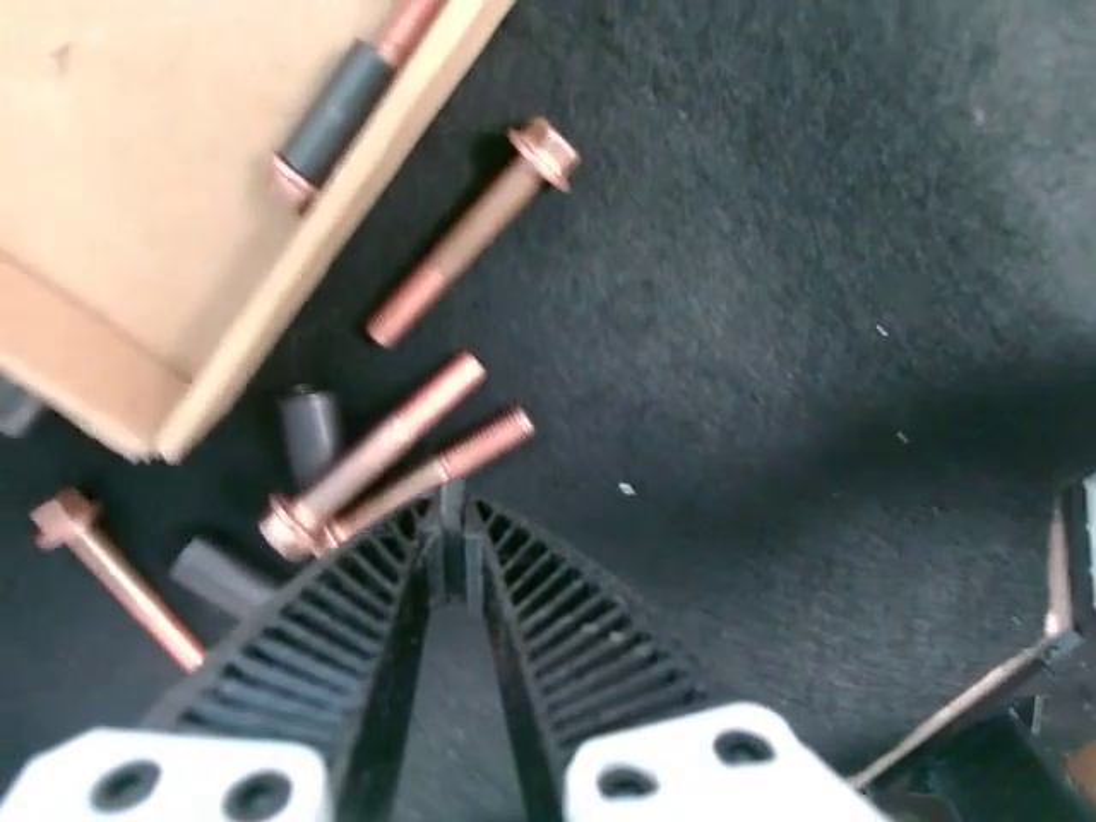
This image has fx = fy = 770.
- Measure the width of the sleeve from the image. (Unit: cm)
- 1.6cm
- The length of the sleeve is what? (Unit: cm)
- 2.6cm
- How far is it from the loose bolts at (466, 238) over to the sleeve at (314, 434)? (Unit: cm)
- 7.0cm
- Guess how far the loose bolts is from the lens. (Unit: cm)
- 20.2cm
